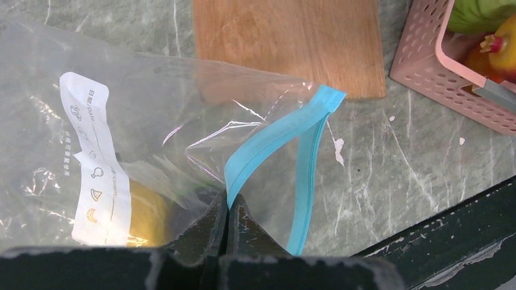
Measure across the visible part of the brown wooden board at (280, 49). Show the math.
Physical size ≈ 21.7 cm
Edges: (196, 49), (381, 49)
Apparent size = 381 − 196 = 185 px
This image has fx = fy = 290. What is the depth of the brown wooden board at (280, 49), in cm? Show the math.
Distance from the camera = focal length × physical size / apparent size = 290 × 21.7 / 185 = 34.0 cm
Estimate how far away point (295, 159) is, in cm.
33.5
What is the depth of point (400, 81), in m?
0.355
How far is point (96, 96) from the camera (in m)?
0.298
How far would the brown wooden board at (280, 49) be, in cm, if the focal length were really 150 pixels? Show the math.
Distance from the camera = focal length × physical size / apparent size = 150 × 21.7 / 185 = 17.6 cm
